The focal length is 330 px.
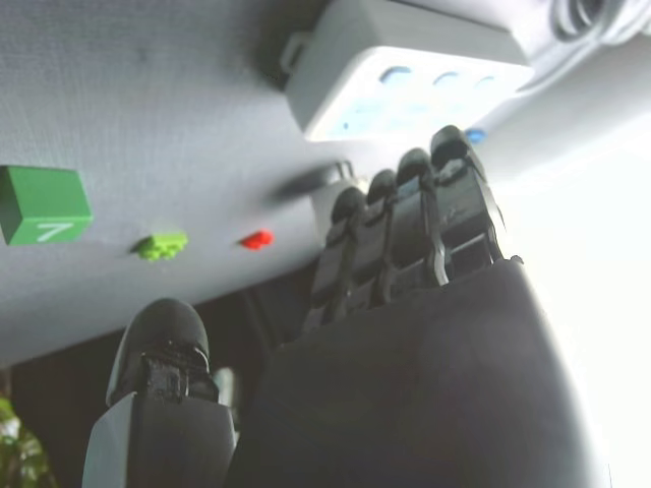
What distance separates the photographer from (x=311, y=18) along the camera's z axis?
159mm

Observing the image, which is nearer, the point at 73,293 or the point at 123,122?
the point at 123,122

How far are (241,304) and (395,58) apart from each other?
2.643 ft

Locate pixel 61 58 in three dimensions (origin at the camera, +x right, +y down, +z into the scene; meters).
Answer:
(-0.106, -0.075, 0.120)

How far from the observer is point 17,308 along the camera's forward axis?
0.322 m

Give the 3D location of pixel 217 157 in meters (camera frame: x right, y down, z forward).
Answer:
(-0.092, -0.072, 0.235)

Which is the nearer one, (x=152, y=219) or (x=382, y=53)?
(x=382, y=53)

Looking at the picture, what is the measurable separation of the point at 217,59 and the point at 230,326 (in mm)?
777

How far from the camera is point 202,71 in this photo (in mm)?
158

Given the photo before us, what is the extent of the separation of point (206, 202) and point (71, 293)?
195 millimetres

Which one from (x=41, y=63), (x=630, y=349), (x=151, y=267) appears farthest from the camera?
(x=630, y=349)

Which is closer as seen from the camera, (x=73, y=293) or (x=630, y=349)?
(x=73, y=293)

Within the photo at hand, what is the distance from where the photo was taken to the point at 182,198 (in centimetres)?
27.0

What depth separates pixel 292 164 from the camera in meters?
0.304

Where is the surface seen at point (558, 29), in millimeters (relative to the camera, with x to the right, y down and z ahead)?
(157, -172, 245)

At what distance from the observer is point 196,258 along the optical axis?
1.466ft

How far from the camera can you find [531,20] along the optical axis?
0.245 metres

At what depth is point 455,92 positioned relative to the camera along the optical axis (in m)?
0.226

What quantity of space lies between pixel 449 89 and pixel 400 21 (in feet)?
0.227

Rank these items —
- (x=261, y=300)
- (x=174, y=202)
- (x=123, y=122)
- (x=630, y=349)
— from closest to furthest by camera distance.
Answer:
(x=123, y=122) → (x=174, y=202) → (x=630, y=349) → (x=261, y=300)

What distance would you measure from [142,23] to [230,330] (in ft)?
2.625

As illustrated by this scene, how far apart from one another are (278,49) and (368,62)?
4.9cm

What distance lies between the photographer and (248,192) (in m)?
0.319
